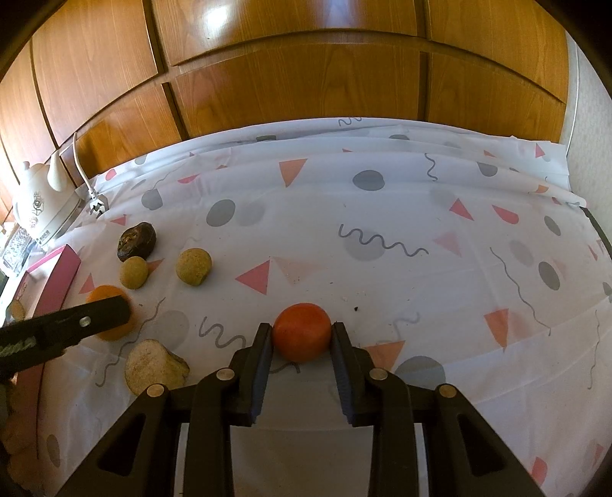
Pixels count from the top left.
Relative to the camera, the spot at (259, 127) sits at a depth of 0.30 m.
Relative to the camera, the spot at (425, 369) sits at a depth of 0.10 m.
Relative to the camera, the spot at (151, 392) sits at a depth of 0.06 m.
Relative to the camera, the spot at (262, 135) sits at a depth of 0.30 m.
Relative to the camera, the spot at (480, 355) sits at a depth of 0.10 m.
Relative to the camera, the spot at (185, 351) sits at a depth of 0.12 m.
